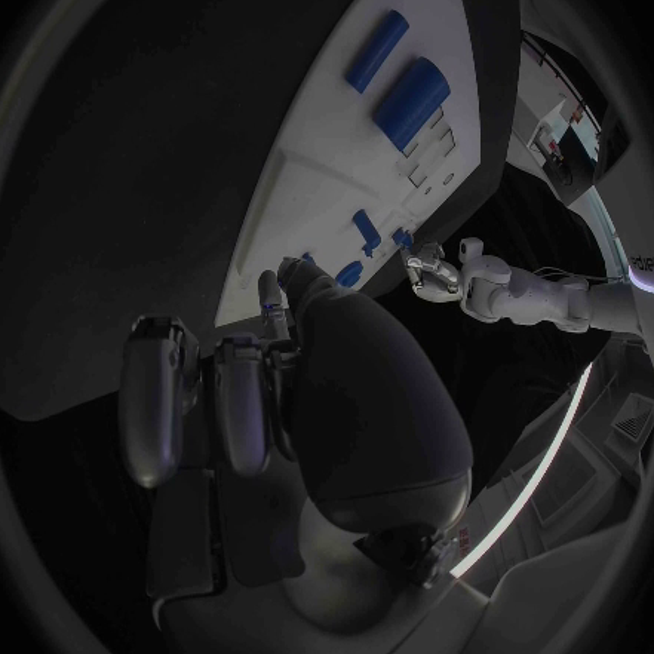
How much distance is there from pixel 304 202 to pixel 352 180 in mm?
57

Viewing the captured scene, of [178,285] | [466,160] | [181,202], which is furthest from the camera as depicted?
[466,160]

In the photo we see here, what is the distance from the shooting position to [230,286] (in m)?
0.201

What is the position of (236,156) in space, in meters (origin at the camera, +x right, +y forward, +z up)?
(-0.059, 0.103, 0.090)

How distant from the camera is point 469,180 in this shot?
323 mm

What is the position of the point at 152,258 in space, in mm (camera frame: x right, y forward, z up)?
(-137, 115, 42)

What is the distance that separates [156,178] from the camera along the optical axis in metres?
0.079

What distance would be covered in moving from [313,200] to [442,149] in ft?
0.526

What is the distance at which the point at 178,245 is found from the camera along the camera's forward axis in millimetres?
126

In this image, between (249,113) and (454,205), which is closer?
(249,113)

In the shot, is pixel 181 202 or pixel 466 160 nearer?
pixel 181 202

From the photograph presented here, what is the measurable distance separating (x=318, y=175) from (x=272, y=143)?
1.59 inches

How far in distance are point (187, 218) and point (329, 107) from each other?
0.119 metres

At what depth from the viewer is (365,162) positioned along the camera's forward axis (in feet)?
0.533

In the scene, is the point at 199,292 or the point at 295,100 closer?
the point at 295,100

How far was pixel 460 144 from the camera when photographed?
19.7 cm

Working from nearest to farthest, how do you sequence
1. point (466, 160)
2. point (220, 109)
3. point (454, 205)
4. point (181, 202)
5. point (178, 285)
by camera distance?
point (220, 109) < point (181, 202) < point (178, 285) < point (466, 160) < point (454, 205)

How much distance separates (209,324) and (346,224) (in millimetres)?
202

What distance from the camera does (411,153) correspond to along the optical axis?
161 mm

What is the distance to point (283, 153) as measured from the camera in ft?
0.368

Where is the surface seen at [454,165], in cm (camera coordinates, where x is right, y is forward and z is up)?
(20.1, 23.4, 19.9)

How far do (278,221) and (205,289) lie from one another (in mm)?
103

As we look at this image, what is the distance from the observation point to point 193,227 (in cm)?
12.4
